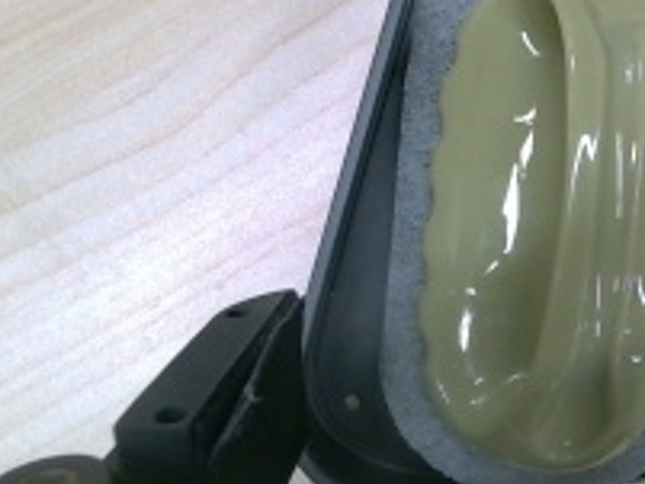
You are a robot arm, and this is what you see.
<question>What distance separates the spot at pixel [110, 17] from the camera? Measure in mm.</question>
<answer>Close to 192 mm.</answer>
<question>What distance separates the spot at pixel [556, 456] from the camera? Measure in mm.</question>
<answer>Close to 141 mm.</answer>
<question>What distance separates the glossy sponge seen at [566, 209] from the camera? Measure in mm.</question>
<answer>Close to 133 mm.</answer>
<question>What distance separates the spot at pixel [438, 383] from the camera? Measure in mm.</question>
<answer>Close to 153 mm.</answer>
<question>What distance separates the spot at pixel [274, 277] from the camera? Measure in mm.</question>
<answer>Close to 188 mm.</answer>
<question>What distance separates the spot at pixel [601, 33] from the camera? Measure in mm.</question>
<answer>Close to 136 mm.</answer>
